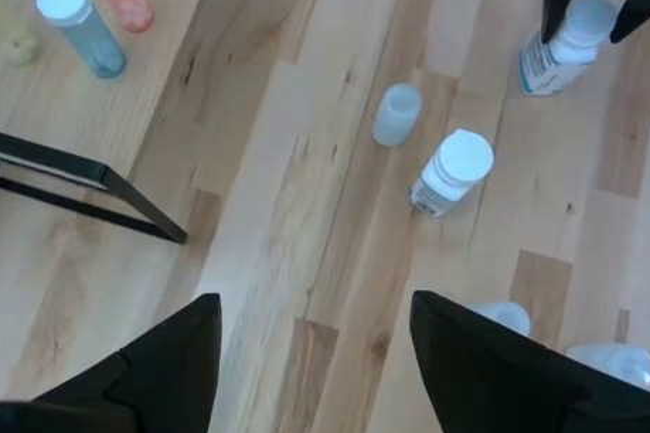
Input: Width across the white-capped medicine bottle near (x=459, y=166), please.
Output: Roughly 3.6 centimetres
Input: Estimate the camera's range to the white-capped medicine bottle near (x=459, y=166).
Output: Roughly 33.6 centimetres
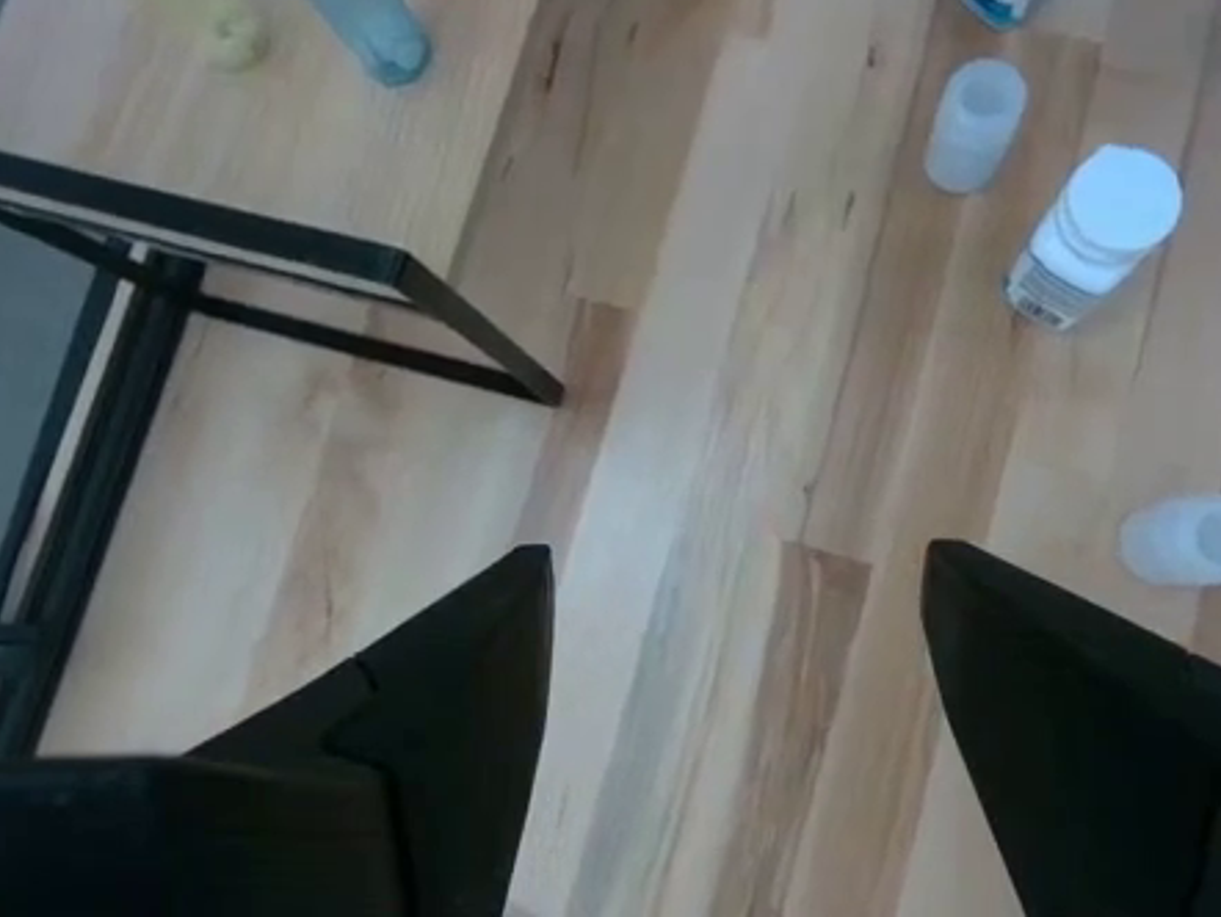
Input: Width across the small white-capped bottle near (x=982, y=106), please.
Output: Roughly 3.1 centimetres
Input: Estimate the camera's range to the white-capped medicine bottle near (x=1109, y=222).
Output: Roughly 31.8 centimetres
